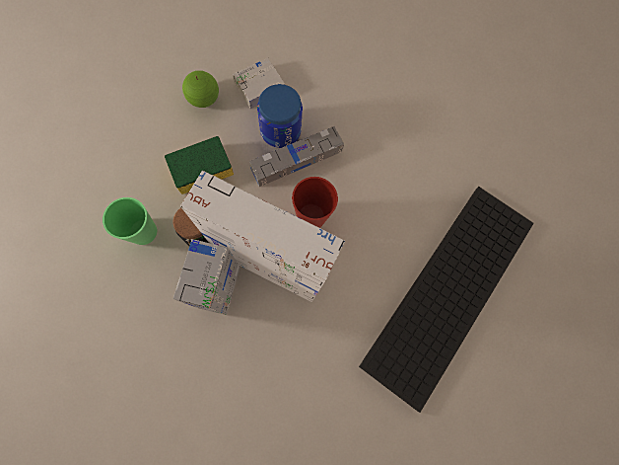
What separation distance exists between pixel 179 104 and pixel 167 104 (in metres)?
0.03

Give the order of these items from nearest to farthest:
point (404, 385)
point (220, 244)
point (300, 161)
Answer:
point (220, 244) → point (404, 385) → point (300, 161)

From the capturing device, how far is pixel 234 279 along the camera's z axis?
0.75 m

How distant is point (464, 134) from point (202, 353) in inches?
27.23

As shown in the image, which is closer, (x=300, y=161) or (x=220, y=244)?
(x=220, y=244)

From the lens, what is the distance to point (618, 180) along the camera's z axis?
87.3cm

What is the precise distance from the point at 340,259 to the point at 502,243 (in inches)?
12.54

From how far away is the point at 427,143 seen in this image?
871 mm

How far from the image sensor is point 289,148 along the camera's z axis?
812 millimetres

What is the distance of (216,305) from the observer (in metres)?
0.64

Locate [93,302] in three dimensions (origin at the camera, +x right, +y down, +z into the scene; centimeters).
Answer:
(-39.6, 12.8, 75.2)

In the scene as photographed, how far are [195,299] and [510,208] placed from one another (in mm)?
631

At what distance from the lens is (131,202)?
0.72 meters

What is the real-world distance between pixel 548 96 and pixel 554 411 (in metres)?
0.66

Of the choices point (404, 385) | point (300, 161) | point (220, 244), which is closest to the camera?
point (220, 244)

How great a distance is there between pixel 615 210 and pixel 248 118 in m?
0.79

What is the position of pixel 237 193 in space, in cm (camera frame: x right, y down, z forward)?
(-9.0, -4.8, 50.8)

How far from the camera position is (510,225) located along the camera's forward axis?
2.676 feet

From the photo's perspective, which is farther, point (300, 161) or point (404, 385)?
point (300, 161)

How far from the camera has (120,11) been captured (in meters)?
0.91

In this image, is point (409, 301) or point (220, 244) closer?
point (220, 244)

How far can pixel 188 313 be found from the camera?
2.480 feet

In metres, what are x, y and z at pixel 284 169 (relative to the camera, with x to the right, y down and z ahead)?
(-0.049, -0.123, 0.800)
